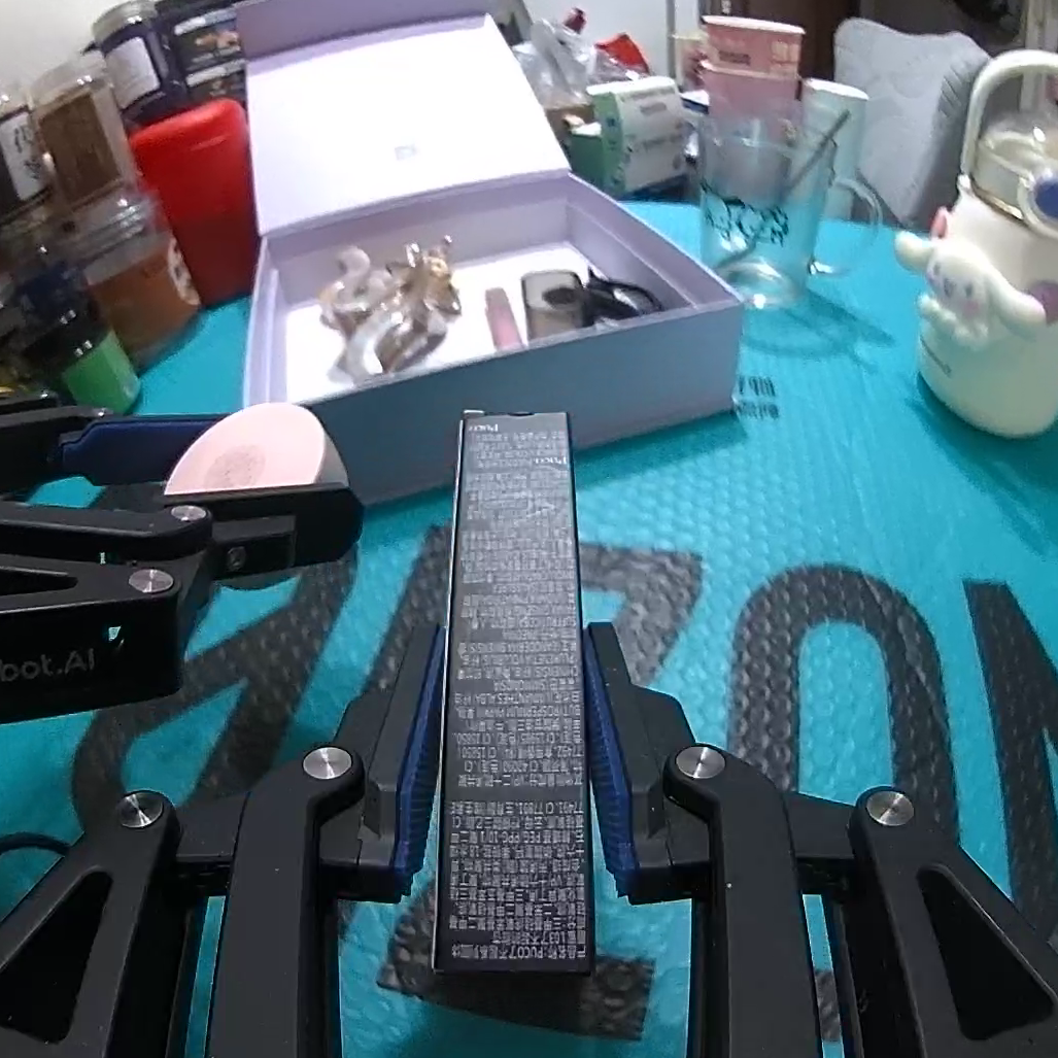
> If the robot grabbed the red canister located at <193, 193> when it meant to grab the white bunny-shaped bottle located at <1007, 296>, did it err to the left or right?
left
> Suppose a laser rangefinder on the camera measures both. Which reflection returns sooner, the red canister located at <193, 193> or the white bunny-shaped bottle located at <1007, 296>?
the white bunny-shaped bottle
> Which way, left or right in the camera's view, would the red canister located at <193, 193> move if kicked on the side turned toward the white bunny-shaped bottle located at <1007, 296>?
left
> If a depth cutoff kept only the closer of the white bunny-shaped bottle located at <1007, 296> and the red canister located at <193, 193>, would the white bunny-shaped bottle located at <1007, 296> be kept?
yes
